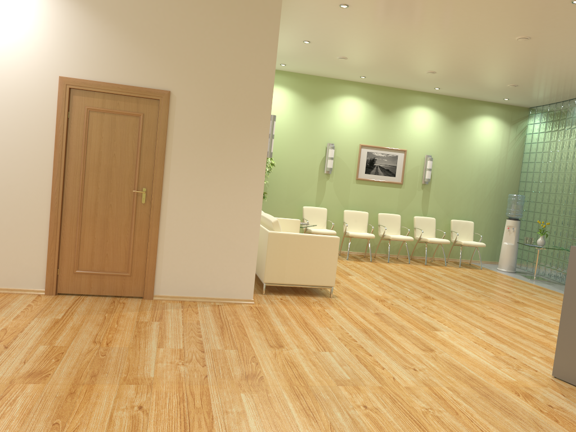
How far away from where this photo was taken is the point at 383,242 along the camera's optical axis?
33.0ft

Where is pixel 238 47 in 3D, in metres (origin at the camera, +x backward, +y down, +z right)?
(-5.07, -1.71, -0.50)

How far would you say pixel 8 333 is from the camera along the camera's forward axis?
3.78 metres

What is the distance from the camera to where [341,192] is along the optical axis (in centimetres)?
975

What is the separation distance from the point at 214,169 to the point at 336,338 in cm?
209

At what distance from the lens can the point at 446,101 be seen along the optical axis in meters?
10.0

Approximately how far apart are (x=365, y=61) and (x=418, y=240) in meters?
3.67

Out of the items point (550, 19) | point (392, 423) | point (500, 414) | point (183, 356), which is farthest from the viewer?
point (550, 19)

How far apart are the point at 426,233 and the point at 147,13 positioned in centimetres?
699

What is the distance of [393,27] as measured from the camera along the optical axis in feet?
20.2

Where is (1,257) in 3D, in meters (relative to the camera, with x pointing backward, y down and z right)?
(-4.79, 0.40, -2.74)

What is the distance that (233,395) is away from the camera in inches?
123

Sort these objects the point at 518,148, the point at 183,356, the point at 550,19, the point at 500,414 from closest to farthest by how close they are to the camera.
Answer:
the point at 500,414, the point at 183,356, the point at 550,19, the point at 518,148

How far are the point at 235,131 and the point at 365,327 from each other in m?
2.37

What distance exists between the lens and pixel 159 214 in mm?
5046

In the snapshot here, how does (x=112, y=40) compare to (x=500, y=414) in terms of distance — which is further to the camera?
(x=112, y=40)

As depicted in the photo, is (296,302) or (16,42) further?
(296,302)

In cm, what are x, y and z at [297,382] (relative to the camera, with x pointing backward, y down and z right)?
(-341, 114, 7)

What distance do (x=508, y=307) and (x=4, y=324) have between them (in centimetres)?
572

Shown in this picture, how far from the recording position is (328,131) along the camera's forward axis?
31.4ft

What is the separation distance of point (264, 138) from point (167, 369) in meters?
2.66

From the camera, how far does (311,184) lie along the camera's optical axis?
31.5ft

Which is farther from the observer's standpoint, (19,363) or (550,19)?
(550,19)
